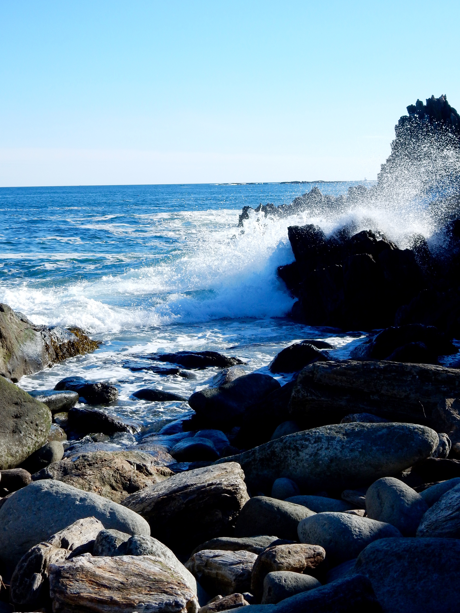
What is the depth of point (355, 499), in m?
9.135
